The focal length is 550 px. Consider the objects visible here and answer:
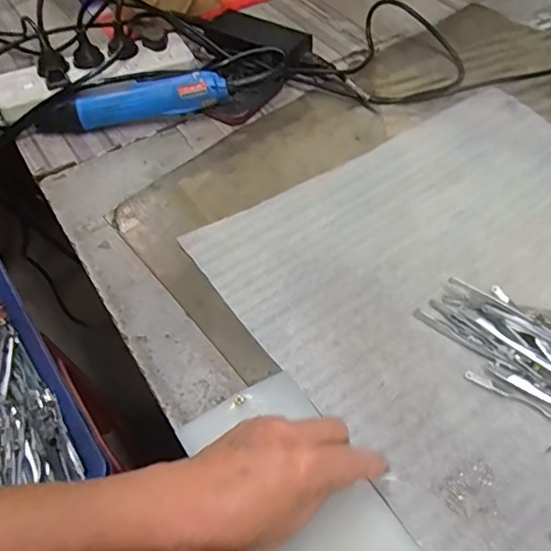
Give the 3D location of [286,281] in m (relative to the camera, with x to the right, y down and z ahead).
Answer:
(0.010, 0.005, 0.475)

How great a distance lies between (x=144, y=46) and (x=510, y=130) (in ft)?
1.39

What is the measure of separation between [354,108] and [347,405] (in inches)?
14.00

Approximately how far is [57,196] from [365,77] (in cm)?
36.7

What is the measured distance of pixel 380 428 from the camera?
392 mm

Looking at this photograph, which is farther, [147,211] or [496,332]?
[147,211]

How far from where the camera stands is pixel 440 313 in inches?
17.59

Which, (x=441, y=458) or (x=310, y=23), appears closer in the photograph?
(x=441, y=458)

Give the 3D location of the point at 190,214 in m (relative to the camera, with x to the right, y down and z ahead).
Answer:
(-0.082, -0.058, 0.528)

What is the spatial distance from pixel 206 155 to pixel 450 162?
251 mm

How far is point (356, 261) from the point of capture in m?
0.48

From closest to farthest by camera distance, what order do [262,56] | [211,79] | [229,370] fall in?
[229,370] → [211,79] → [262,56]

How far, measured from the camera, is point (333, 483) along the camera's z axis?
30.5 centimetres

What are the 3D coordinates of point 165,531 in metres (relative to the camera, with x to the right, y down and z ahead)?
(-0.056, 0.130, 0.278)

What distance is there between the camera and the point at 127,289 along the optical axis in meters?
0.48

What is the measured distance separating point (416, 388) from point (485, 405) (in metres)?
0.05

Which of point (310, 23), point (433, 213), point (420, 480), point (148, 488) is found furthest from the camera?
point (310, 23)

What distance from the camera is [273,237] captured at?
1.655 feet

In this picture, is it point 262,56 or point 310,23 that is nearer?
point 262,56

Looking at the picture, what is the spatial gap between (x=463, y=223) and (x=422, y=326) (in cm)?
12.4

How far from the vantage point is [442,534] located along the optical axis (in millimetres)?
348

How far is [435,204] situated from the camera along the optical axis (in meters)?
0.52

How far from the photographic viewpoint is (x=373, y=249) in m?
0.49
